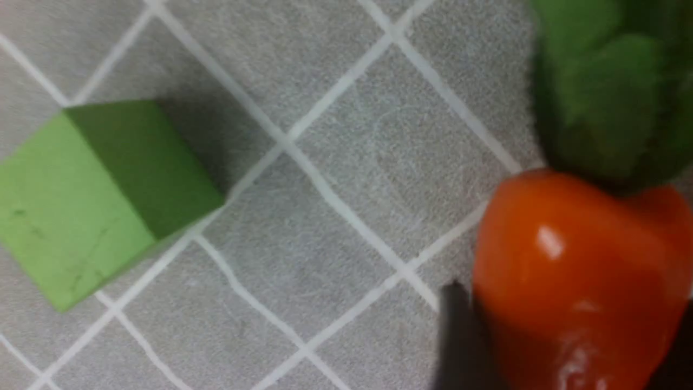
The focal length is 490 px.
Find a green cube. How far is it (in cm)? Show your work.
Pixel: (98, 200)
Endpoints: (47, 122), (139, 259)
Apparent span = sqrt((139 - 47)^2 + (259 - 122)^2) = 165 px
Actual span: about 3.4 cm
Depth = focal length * actual span / apparent span = 490 * 3.4 / 165 = 10.1 cm
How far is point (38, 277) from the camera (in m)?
0.11
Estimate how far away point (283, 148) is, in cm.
13.7
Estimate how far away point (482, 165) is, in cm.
12.9
